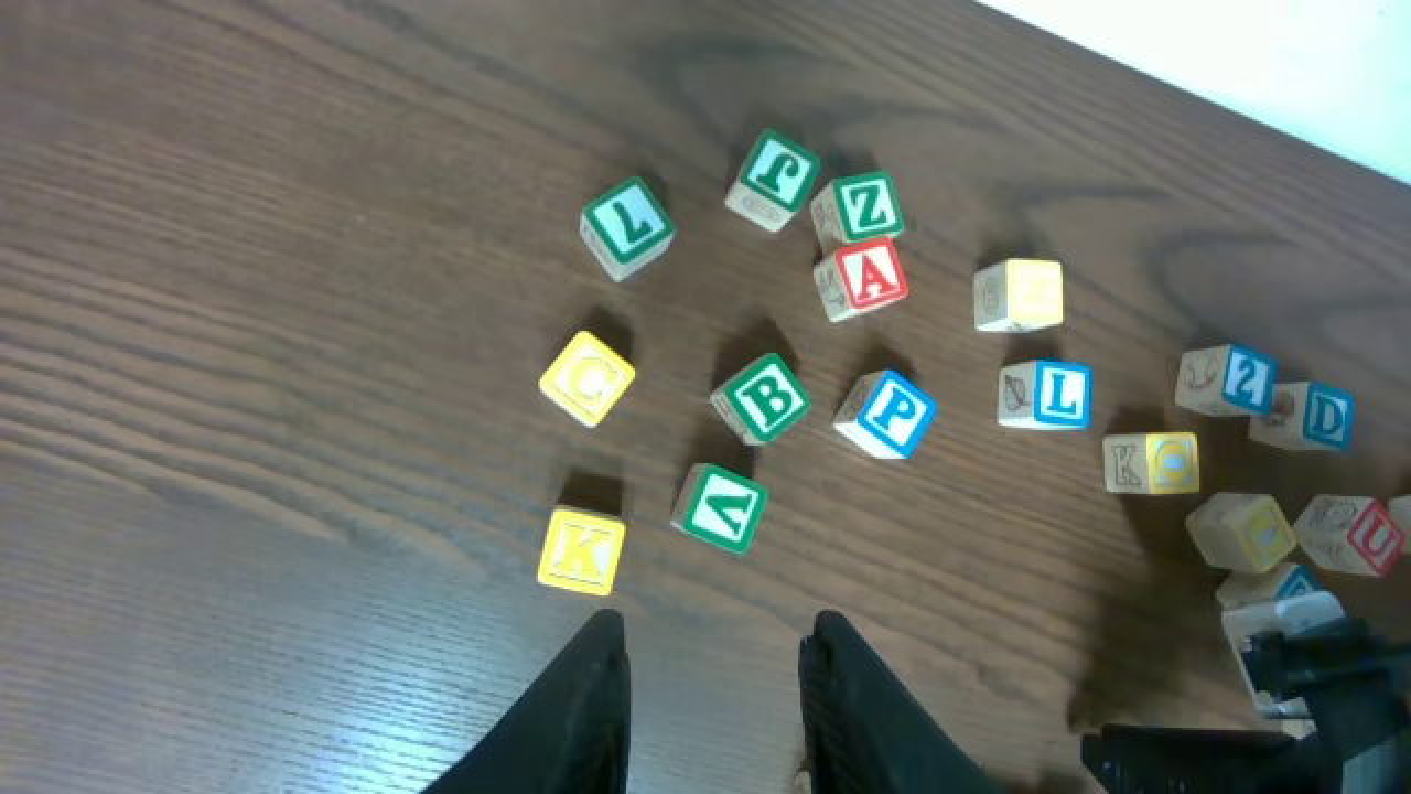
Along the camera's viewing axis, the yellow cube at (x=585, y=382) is 30 cm out.
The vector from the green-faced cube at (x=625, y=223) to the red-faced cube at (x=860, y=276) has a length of 11 cm.
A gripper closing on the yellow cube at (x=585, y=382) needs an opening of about 3 cm.
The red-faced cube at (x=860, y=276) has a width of 4 cm.
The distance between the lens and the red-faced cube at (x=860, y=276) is 33 cm.
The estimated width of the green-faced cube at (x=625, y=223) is 4 cm.
